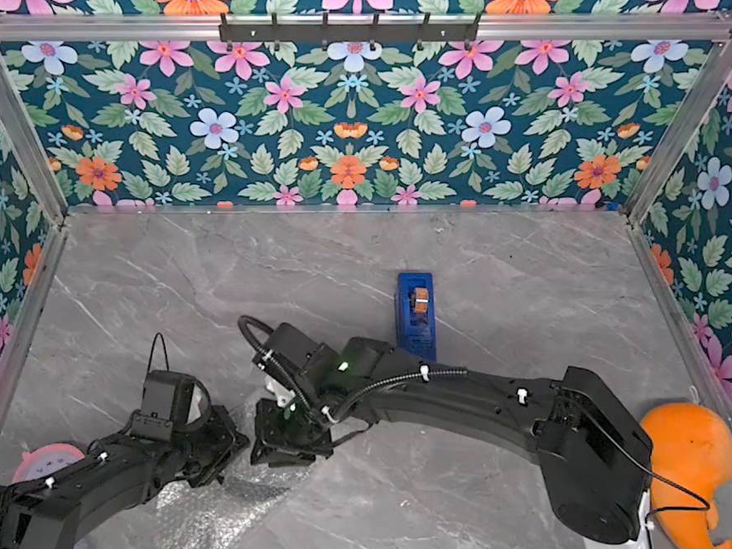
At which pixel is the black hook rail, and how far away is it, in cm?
(325, 31), 93.6 cm
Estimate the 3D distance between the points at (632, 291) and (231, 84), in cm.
80.7
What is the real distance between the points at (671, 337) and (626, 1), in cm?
55.8
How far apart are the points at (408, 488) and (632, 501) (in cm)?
41.8
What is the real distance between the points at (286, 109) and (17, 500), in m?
0.790
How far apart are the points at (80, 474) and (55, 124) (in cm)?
76.1
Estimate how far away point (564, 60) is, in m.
1.016
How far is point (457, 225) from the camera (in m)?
1.204
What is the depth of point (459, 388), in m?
0.560
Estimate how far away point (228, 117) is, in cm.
110.4
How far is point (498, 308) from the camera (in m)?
1.084
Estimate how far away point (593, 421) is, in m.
0.541
